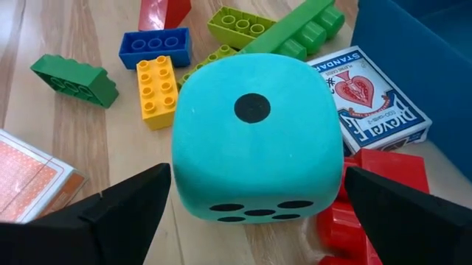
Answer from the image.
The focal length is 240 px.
**Question:** Direction in the image for moving the cyan die to the card pack? Answer up or down.
**Answer:** up

**Question:** I'm trying to figure out the layout here. Is the cyan die on the left or the right of the yellow brick seen at (155, 88) in the photo?
**Answer:** right

**Question:** In the photo, is the green brick seen at (76, 76) further right or further left than the blue brick seen at (153, 46)?
**Answer:** left

**Question:** would moving the gripper left put more distance between it and the card pack?
**Answer:** yes

**Question:** Quick one: down or up in the image to get the gripper lined up with the green brick seen at (76, 76)?
**Answer:** up

